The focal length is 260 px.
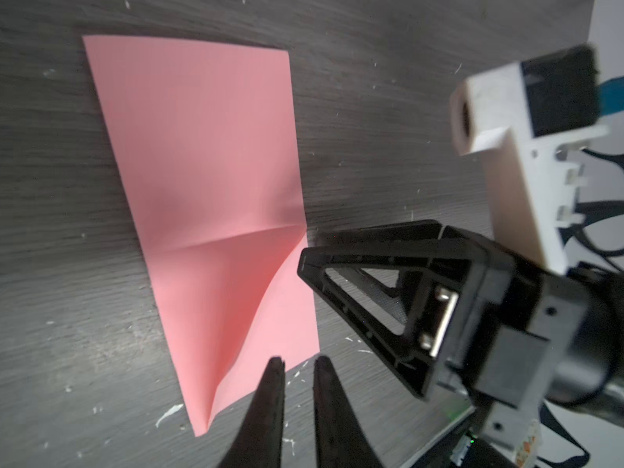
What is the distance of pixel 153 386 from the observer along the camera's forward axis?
0.144 meters

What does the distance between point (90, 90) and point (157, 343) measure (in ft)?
0.394

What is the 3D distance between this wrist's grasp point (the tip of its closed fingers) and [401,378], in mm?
53

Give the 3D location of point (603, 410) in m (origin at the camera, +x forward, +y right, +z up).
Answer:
(0.120, 0.122, -0.069)

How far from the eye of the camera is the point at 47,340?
0.113 meters

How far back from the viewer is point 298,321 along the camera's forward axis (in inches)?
7.61

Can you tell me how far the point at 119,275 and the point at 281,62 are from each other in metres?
0.140

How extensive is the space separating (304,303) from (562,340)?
0.437ft

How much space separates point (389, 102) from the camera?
20.4 centimetres

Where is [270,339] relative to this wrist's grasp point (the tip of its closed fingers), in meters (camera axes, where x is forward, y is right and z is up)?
(0.086, -0.023, -0.020)

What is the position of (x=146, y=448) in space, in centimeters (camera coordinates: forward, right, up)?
(14.8, -9.5, -11.5)

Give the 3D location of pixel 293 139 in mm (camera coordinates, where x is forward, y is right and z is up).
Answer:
(164, -12, 56)

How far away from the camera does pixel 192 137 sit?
131 millimetres

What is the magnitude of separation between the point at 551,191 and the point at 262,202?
0.137 m

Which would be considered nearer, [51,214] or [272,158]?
[51,214]

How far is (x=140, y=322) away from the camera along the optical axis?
13.4 centimetres

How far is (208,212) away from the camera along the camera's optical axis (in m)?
0.143

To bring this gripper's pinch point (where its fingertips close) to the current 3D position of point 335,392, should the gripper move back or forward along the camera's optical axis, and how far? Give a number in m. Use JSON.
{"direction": "back", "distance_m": 0.019}

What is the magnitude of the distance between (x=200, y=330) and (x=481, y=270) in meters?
0.145

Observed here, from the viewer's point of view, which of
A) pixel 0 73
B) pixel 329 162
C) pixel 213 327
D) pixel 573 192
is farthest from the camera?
pixel 329 162

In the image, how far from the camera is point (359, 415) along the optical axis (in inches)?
9.96

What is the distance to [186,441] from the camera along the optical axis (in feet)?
0.527

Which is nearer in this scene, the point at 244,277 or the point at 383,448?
the point at 244,277

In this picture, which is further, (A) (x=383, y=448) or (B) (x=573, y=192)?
(A) (x=383, y=448)

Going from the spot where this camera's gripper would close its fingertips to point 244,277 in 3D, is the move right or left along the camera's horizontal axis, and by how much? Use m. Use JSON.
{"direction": "left", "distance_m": 0.036}

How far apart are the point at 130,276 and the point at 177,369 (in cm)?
5.9

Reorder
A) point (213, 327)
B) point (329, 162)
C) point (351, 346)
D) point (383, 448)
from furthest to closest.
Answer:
point (383, 448) → point (351, 346) → point (329, 162) → point (213, 327)
